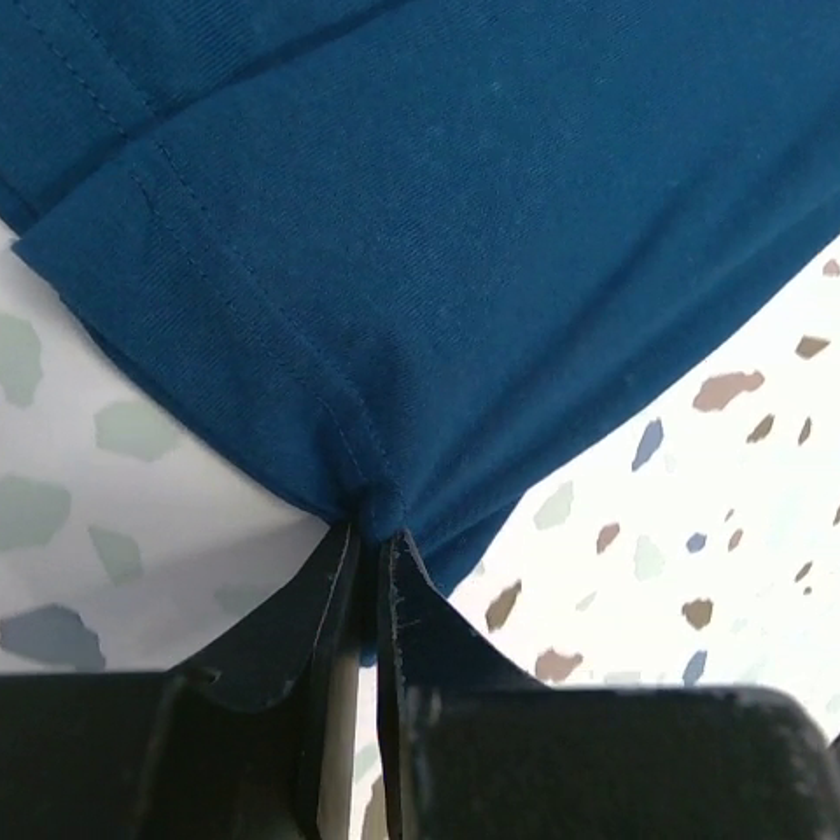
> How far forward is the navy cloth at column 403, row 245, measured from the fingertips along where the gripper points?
3.9 centimeters
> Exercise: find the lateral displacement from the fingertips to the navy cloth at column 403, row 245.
right 0.7 centimeters
